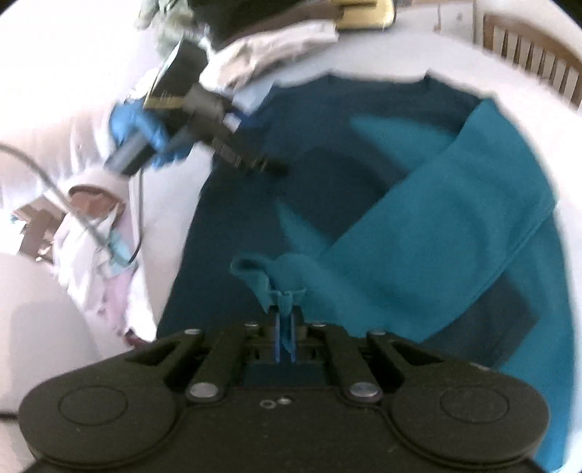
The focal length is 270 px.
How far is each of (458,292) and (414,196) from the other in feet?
0.35

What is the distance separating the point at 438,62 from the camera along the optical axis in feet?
1.20

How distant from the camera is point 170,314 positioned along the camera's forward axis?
0.28 metres

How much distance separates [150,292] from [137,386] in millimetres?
318

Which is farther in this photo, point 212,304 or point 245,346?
point 212,304

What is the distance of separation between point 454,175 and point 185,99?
0.29 meters

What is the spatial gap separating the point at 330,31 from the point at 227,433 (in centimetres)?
62.8

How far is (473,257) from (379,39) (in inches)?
21.81

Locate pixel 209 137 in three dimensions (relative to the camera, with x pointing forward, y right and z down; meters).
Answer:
(0.256, -0.080, -0.116)

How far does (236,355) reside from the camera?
0.242ft

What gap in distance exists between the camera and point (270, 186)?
315 millimetres

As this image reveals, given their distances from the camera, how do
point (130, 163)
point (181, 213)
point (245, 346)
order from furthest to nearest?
point (181, 213) > point (130, 163) > point (245, 346)

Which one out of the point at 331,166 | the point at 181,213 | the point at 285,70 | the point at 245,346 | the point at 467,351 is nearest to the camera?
the point at 245,346

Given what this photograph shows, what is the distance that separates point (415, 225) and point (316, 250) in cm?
10.0

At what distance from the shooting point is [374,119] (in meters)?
0.33

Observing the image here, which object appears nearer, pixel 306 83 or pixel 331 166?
pixel 331 166

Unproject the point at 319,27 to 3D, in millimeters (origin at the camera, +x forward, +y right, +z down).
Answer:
(409, 67, -451)

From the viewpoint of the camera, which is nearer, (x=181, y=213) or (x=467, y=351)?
(x=467, y=351)

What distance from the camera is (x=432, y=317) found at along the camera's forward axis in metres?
0.20

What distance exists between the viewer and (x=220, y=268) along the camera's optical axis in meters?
0.29

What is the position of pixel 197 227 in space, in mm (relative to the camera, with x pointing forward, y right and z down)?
(324, -111, -27)

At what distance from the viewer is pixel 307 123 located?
34.7 cm

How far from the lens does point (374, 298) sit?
0.22 metres
